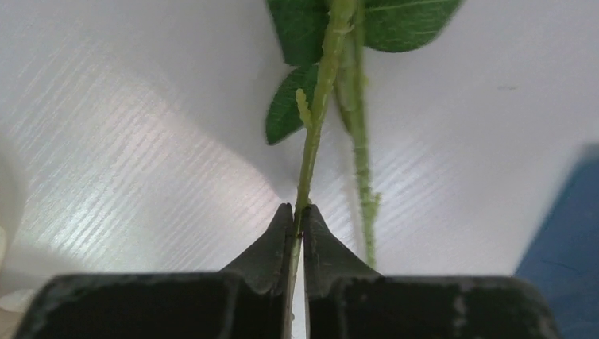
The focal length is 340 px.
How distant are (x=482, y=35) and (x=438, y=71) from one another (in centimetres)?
2.0

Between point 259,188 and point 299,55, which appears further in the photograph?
point 259,188

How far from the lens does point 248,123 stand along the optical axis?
0.437 feet

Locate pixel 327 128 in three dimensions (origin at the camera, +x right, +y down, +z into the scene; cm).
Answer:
(1.2, -1.7, 14.0)

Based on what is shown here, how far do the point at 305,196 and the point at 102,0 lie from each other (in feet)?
0.323

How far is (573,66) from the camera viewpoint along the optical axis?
14.2cm

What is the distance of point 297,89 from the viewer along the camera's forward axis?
126mm

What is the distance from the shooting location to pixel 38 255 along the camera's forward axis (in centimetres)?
15.3

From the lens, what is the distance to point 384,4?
0.115 meters

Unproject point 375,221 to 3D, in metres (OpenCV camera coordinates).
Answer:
(0.039, 0.027, 0.176)

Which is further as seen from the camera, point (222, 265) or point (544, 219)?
point (544, 219)

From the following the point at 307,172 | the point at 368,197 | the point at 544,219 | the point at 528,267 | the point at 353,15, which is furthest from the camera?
the point at 528,267

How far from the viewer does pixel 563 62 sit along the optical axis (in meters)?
0.140

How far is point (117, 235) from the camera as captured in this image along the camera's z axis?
0.507 feet

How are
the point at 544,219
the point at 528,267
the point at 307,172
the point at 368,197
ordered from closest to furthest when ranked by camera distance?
the point at 307,172, the point at 368,197, the point at 544,219, the point at 528,267

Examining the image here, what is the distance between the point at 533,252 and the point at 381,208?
0.120 m

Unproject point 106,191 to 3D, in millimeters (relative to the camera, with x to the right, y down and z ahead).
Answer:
(-80, 9, 141)

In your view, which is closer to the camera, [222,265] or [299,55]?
[299,55]

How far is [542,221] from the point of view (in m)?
0.197

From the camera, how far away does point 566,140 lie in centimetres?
16.5

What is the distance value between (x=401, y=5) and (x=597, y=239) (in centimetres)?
21.2

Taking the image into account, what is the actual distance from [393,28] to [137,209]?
0.416ft

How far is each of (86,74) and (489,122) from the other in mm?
161
